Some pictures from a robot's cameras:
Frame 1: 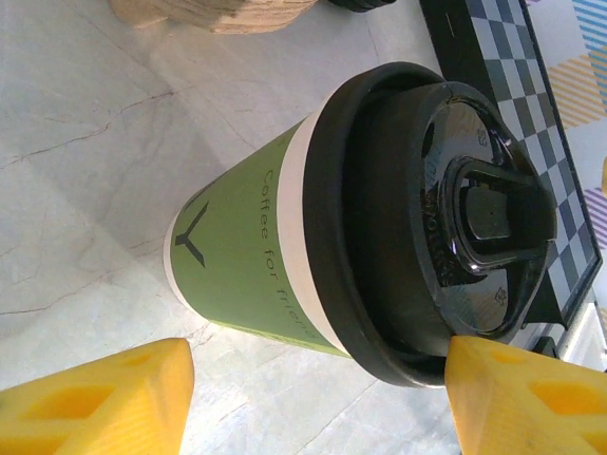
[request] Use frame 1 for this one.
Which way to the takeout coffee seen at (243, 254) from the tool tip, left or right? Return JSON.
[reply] {"result": "left"}
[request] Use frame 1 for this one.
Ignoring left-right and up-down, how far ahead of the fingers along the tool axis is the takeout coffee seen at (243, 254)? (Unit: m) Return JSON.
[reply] {"result_m": 0.031}
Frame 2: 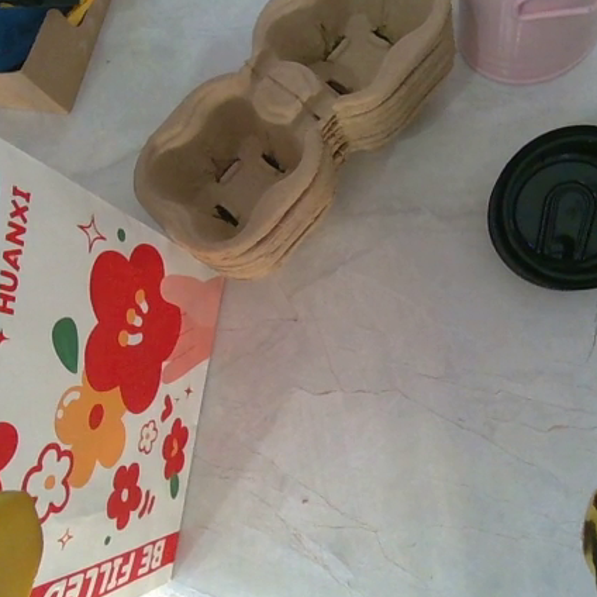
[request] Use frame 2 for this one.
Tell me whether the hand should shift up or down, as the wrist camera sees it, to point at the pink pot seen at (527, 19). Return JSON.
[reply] {"result": "up"}
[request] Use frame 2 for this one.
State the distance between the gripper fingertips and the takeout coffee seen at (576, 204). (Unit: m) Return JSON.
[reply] {"result_m": 0.290}
